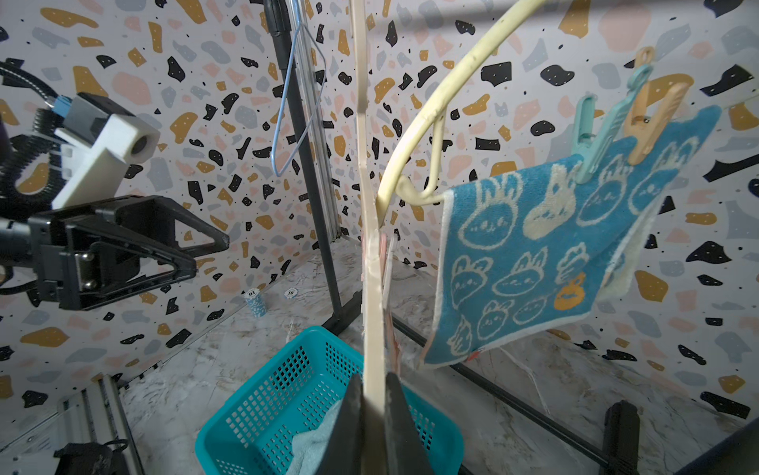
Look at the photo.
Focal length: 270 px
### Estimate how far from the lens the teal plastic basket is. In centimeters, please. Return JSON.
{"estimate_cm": 48.8}

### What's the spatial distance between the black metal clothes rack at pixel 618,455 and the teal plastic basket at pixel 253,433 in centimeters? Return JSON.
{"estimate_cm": 60.3}

